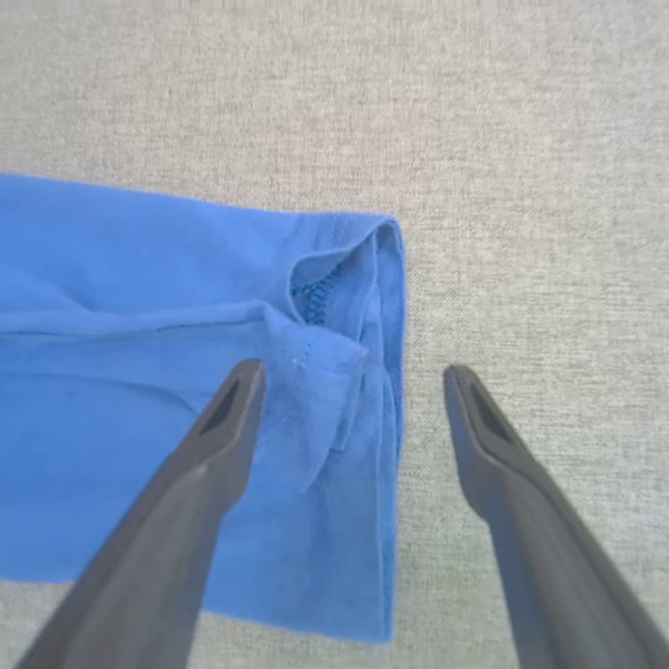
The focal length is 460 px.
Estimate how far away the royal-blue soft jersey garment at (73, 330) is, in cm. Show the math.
Actual size: about 12.8 cm
Opposite edges: (46, 580), (90, 186)
Size in the image = sqrt((90 - 46)^2 + (580 - 186)^2) = 396 px
Depth = focal length * actual size / size in the image = 460 * 12.8 / 396 = 14.9 cm
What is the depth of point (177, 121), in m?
0.16
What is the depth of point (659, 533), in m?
0.13
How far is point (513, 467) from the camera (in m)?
0.08
